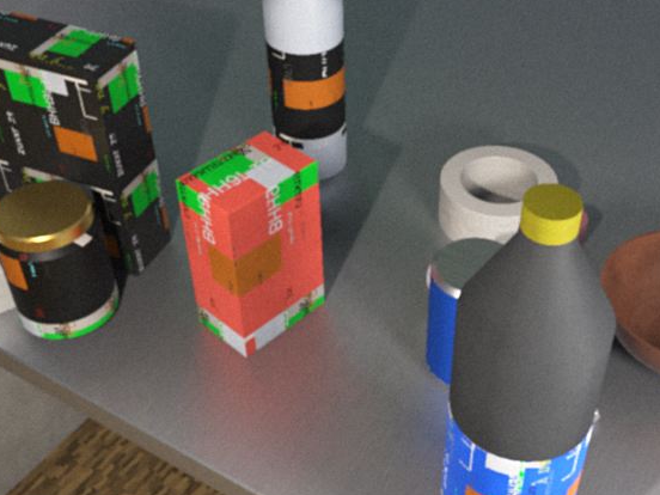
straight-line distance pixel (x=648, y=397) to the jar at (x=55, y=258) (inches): 19.4
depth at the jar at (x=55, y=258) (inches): 30.4
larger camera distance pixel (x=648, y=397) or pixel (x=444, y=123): pixel (x=444, y=123)
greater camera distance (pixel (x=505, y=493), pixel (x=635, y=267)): pixel (x=635, y=267)
